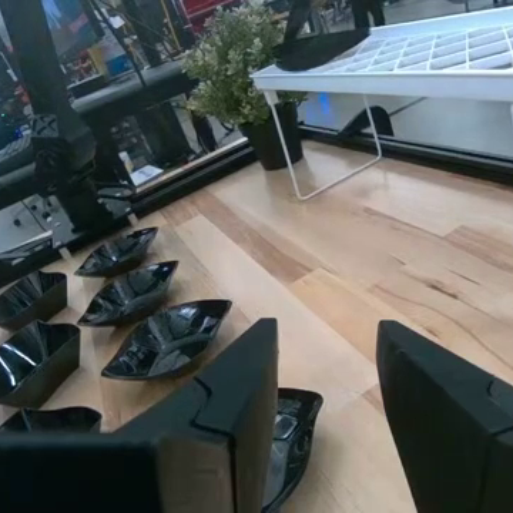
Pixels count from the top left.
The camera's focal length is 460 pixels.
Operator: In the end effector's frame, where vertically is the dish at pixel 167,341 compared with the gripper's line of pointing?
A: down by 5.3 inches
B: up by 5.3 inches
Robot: A: down by 5.3 inches
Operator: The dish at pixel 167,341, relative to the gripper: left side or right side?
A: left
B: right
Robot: A: left
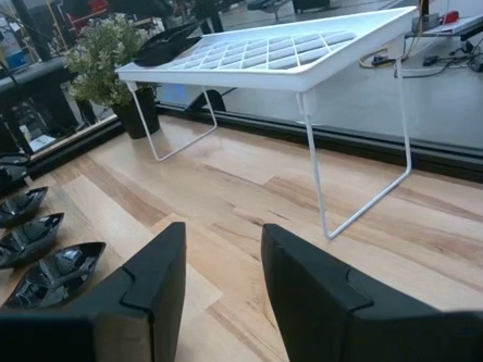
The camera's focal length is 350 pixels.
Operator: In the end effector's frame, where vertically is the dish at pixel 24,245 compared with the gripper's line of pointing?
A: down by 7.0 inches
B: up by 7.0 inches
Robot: A: down by 7.0 inches
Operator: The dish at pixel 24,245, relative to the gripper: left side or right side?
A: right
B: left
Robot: B: left
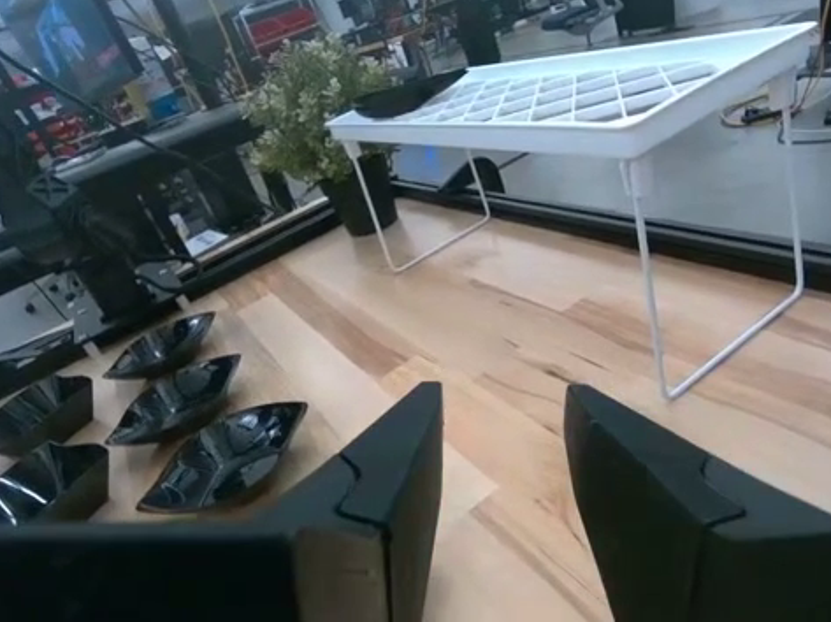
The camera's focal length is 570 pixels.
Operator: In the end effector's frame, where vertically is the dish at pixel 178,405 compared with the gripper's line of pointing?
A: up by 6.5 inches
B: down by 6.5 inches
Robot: B: down by 6.5 inches
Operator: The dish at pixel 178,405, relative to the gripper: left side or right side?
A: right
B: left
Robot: B: left
